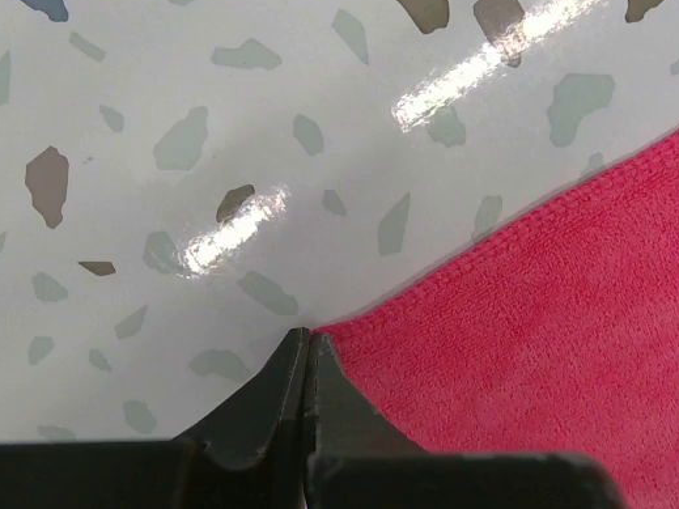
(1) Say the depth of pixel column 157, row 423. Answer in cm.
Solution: About 15.9 cm from the camera.
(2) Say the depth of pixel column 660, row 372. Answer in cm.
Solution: About 15.0 cm from the camera.
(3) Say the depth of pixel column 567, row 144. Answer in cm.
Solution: About 14.0 cm from the camera.
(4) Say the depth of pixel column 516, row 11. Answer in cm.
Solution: About 13.4 cm from the camera.
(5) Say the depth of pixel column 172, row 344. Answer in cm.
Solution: About 15.4 cm from the camera.
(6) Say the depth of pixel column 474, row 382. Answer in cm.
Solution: About 15.3 cm from the camera.
